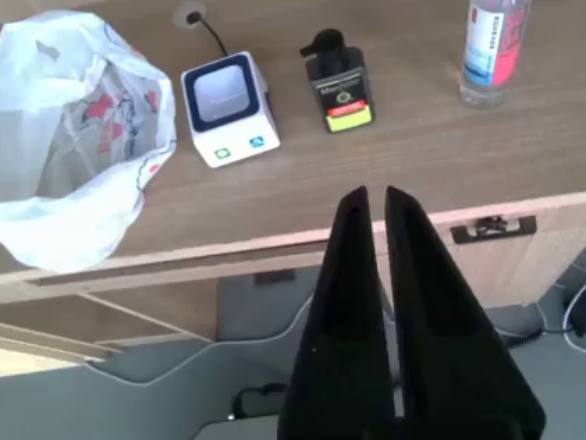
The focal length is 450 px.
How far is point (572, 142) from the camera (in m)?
0.499
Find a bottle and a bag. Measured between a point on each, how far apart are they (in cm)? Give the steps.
Bottle: at (487, 57), depth ≈ 45.9 cm
Bag: at (67, 124), depth ≈ 65.0 cm
Difference in the image plane ≈ 54.0 cm
Depth difference = 65.0 - 45.9 = 19.1 cm
Straight-line distance = √(difference in the image plane² + depth difference²) = √(54.0² + 19.1²) = 57.3 cm
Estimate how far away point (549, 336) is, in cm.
109.5
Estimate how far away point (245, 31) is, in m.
0.667
